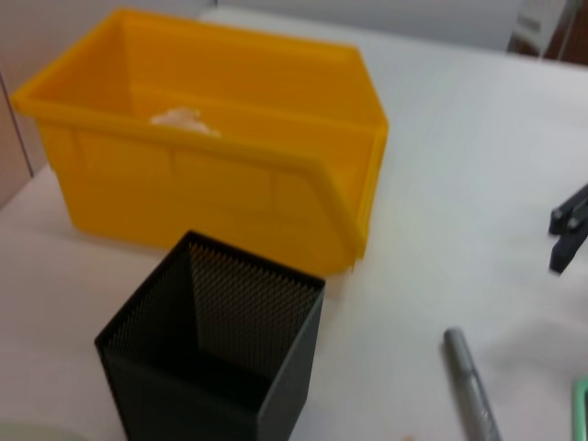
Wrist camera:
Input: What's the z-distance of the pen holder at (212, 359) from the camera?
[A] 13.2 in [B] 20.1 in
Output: A
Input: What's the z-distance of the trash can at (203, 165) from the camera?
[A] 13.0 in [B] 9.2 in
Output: A
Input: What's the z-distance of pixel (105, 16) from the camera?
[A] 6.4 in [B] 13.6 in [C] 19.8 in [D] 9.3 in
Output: C
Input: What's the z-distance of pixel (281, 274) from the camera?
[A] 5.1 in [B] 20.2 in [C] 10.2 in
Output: C
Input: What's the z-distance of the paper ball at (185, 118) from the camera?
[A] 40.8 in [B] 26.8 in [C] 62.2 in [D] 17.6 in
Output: D
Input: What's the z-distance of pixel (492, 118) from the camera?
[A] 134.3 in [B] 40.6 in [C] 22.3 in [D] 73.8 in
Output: C
